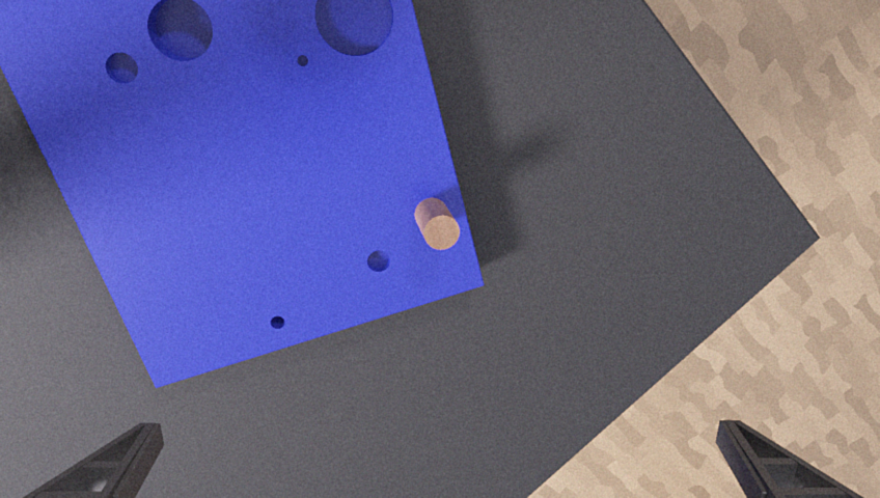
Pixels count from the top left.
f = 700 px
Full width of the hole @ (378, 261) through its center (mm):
11 millimeters
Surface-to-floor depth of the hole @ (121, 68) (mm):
8 millimeters
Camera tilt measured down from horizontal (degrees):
68 deg
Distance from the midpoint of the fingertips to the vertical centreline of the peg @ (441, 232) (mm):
37 millimeters
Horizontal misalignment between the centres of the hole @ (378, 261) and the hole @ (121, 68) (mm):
138 millimeters
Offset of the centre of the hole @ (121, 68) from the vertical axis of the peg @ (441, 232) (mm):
146 millimeters
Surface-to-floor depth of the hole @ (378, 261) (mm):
6 millimeters
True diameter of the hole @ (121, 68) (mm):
13 millimeters
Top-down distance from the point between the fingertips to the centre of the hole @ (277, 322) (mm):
82 millimeters
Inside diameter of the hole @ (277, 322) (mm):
7 millimeters
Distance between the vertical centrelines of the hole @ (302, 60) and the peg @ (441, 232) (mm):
90 millimeters
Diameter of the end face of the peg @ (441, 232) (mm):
16 millimeters
